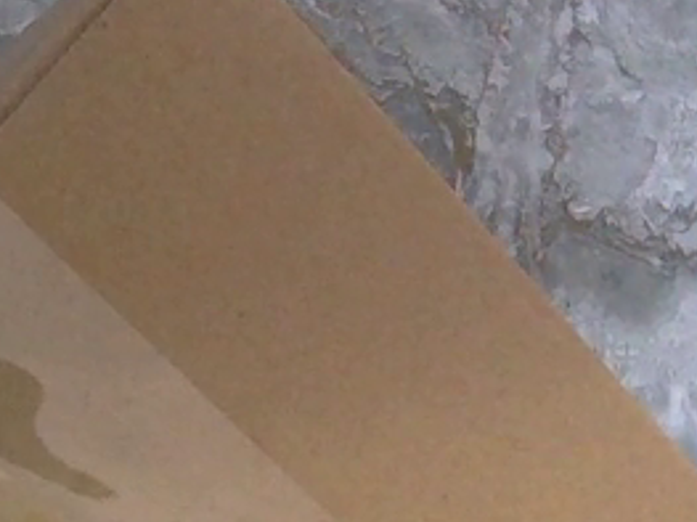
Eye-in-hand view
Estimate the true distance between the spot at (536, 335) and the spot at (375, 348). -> 2.6 cm
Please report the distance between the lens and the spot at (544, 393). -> 14.3 cm
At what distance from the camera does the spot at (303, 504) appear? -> 12.0 cm
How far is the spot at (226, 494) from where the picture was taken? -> 11.5 cm
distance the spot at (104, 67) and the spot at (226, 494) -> 5.0 cm
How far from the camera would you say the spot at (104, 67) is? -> 11.6 cm
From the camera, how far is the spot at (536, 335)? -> 14.1 cm
